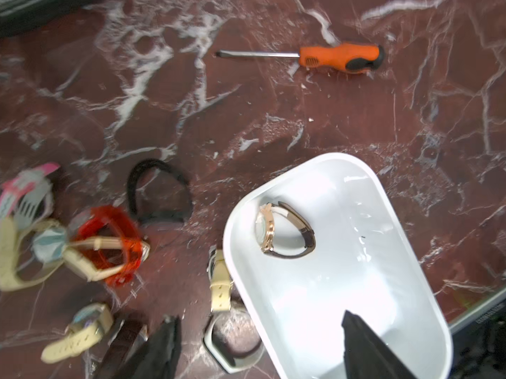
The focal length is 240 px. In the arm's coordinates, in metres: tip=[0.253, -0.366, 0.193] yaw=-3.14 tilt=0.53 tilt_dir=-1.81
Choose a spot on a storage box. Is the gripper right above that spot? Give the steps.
Storage box: pixel (345, 273)
Going straight down, the gripper lands at: (239, 246)
Gap right in the image ≈ 0.127 m
Gap up in the image ≈ -0.035 m
Image right, in the arm's axes = (cos(yaw), sin(yaw)) = (cos(-3.14), sin(-3.14)) = (-1.000, -0.002)
Image up, in the arm's axes = (-sin(yaw), cos(yaw)) = (0.002, -1.000)
Move = gap right · image right + gap up · image up = 0.127 · (-1.000, -0.002) + (-0.035) · (0.002, -1.000) = (-0.127, 0.035) m
New position = tip + move = (0.253, -0.366) + (-0.127, 0.035) = (0.126, -0.331) m
Length of the move = √((-0.127)² + 0.035²) = 0.132 m
Lined up (within 0.02 m)? 0.132 ≥ 0.02, so no
